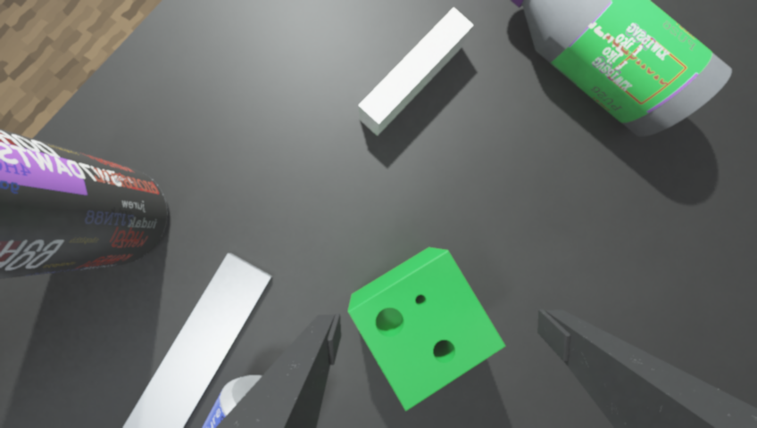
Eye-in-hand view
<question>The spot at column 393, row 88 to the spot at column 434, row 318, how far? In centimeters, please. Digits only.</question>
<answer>14</answer>
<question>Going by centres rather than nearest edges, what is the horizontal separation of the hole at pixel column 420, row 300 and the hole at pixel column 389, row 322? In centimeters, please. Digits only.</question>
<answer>2</answer>
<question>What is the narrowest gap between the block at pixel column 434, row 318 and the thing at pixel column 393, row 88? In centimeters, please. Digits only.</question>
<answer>9</answer>
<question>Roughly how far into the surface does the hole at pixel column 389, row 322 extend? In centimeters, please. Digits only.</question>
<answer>1</answer>
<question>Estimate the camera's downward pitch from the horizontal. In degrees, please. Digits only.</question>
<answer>85</answer>
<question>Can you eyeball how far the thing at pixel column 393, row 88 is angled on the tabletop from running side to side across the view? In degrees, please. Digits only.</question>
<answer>47</answer>
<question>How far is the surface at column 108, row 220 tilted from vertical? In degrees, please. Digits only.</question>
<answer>0</answer>
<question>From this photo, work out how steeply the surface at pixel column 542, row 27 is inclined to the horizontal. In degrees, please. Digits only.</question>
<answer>84</answer>
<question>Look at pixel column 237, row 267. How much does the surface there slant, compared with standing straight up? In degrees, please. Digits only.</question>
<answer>90</answer>
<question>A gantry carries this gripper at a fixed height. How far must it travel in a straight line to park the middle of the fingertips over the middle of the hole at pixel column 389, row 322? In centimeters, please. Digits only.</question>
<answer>2</answer>
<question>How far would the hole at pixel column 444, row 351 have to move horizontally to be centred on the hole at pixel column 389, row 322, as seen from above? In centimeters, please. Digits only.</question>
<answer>3</answer>
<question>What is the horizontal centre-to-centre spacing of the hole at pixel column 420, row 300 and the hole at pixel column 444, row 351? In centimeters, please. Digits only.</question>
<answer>3</answer>
